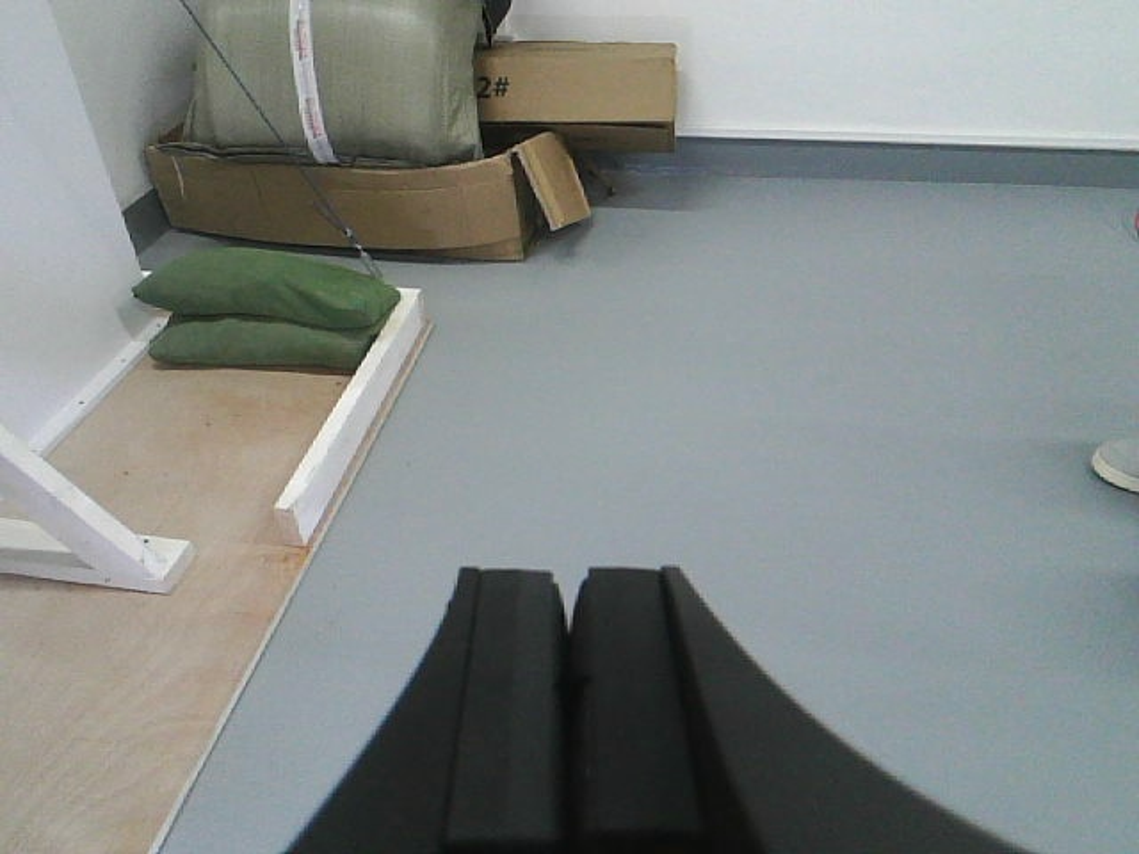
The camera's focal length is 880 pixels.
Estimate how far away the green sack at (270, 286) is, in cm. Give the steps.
True size ≈ 46.4 cm
Endpoints: (151, 275), (398, 298)
Size in pixels = √((398 − 151)² + (298 − 275)²) = 248 px
Depth = focal length × true size / size in pixels = 880 × 46.4 / 248 = 164.6 cm
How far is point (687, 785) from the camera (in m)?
0.095
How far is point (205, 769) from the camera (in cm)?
105.2
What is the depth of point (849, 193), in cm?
232.8
